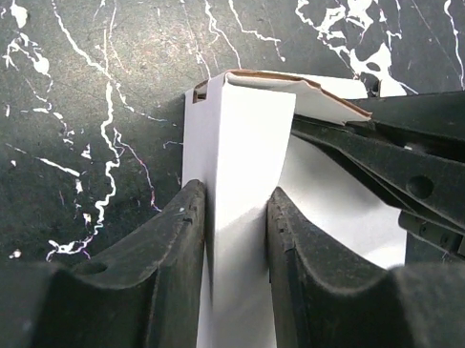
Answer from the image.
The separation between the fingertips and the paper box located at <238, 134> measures 3.1 centimeters.
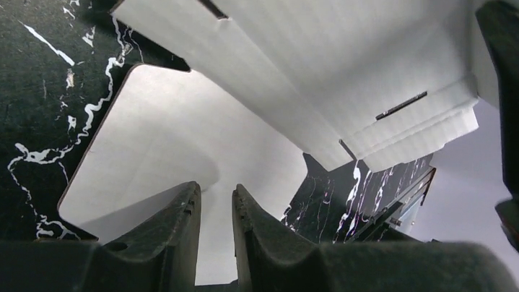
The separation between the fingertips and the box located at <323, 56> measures 7.7 centimeters.
